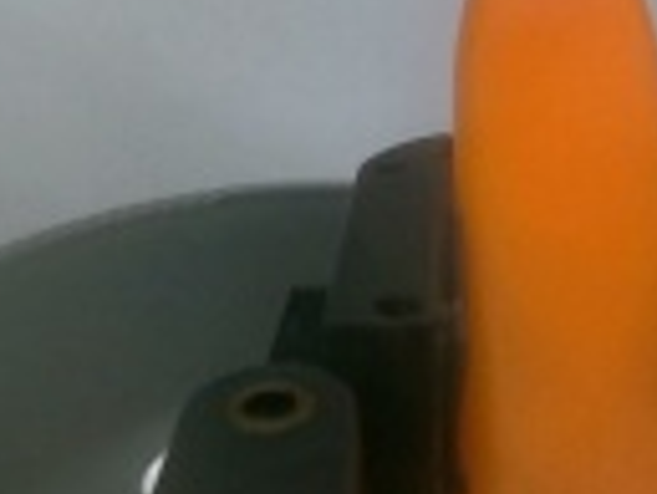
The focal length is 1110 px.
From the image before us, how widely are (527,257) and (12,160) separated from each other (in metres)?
0.172

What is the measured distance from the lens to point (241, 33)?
0.260m

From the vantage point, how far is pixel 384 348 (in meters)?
0.079

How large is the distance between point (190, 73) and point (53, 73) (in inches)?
1.26

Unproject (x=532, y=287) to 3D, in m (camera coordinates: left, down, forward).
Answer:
(-0.017, 0.003, 0.092)

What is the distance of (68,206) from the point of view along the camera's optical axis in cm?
23.3

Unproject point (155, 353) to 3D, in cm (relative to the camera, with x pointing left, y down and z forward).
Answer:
(2.8, 1.8, 19.3)

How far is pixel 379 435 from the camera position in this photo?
81 mm

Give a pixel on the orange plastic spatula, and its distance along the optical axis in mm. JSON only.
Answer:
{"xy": [562, 318], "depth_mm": 89}

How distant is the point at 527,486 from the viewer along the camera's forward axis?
8.1cm

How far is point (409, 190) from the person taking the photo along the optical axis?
104mm

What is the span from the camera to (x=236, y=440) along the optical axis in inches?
2.78

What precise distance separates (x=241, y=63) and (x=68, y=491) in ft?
0.344

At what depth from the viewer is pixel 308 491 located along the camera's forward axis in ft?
0.214
